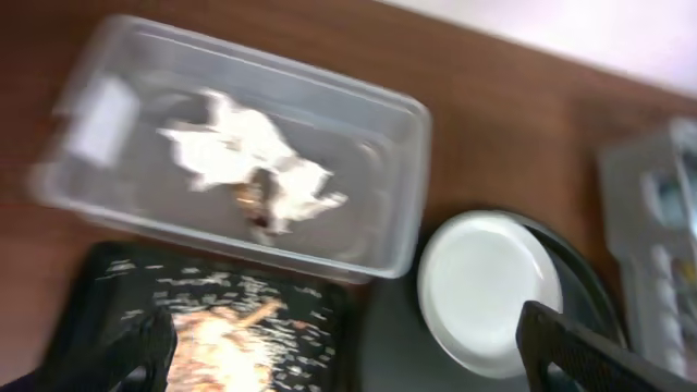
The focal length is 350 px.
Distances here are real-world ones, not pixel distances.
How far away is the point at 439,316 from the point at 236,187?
0.277m

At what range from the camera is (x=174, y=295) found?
14.47 inches

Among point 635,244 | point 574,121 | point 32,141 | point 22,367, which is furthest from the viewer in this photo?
point 574,121

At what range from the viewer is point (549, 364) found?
0.082 metres

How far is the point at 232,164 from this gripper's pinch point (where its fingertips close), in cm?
31.6

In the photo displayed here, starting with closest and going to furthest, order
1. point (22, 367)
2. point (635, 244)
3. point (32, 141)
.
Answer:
point (22, 367), point (32, 141), point (635, 244)

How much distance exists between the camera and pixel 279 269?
398mm

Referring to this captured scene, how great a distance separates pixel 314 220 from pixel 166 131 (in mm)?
187

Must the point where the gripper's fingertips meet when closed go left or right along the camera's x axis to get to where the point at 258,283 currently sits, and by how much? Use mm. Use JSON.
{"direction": "left", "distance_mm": 99}

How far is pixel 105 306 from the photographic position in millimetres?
353

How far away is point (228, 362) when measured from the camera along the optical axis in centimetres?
35.8

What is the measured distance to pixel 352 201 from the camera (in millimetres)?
434

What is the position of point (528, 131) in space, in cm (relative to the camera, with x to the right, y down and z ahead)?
(26.8, -9.8, 52.6)

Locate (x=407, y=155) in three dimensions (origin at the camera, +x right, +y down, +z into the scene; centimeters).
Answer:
(6.4, -4.6, 38.8)

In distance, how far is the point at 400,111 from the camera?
1.240ft

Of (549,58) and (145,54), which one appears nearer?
(145,54)

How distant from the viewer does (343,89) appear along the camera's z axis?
374 millimetres

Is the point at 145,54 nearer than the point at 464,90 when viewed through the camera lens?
Yes

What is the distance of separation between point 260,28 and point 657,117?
2.147 feet

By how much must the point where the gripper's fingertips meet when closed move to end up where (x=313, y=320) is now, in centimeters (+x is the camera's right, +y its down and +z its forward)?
(-3.9, 10.3, 29.5)

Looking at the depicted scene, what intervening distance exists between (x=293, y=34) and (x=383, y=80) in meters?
0.139

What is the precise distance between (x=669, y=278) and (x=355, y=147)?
0.411 m

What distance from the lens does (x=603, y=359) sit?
0.065 metres

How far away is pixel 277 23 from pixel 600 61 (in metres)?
0.520

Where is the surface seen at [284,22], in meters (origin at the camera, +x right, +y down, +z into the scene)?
(-0.089, -0.241, 0.487)

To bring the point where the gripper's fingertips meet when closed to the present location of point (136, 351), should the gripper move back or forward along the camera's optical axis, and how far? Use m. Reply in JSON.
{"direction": "back", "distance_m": 0.017}
